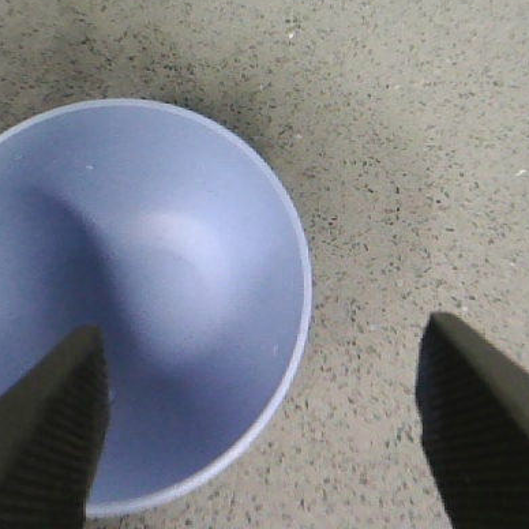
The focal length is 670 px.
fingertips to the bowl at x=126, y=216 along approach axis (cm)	18
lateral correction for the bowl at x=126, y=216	left
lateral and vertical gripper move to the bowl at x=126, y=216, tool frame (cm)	6 left; 5 down
